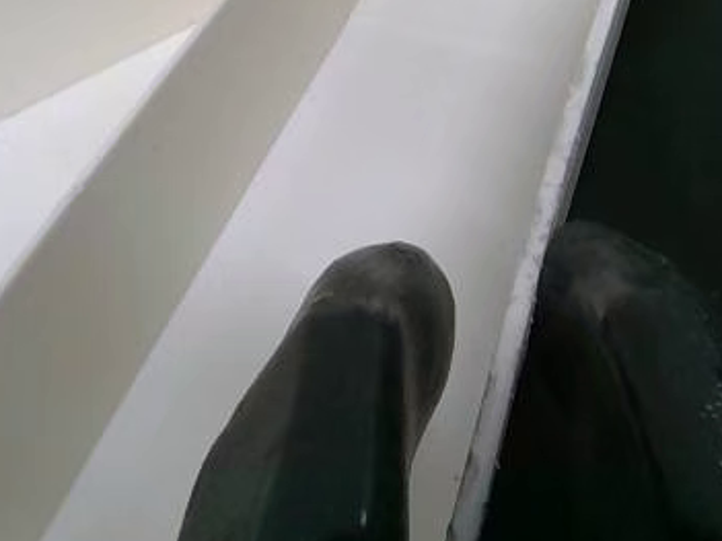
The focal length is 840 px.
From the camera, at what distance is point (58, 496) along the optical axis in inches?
5.03

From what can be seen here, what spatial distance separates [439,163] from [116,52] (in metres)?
0.075

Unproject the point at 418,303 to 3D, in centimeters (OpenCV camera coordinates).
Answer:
(0.5, 0.3, 7.7)

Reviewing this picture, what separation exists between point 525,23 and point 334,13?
4.2cm

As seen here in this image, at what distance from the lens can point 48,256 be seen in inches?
4.42

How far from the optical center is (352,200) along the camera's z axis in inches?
6.26

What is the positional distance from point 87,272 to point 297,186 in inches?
2.06

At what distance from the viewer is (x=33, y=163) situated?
0.169 meters

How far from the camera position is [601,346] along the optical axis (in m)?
0.073

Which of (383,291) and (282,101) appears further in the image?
(282,101)

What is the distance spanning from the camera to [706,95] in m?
0.166

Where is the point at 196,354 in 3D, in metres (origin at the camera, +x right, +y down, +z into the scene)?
(-0.027, 0.014, 0.141)

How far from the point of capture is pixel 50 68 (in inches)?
6.91

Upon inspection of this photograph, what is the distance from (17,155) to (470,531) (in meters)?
0.131

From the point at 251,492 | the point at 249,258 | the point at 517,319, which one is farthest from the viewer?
the point at 249,258

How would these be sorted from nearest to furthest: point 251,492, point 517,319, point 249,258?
point 251,492 < point 517,319 < point 249,258

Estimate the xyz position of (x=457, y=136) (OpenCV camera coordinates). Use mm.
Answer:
(19, -27, 165)

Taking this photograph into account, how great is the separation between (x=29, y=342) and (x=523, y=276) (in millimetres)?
65

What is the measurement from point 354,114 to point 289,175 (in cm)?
2.0

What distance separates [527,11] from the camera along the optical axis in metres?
0.183

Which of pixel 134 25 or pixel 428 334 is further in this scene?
pixel 134 25

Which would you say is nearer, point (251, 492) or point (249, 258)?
point (251, 492)

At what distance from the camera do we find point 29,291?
4.32 inches
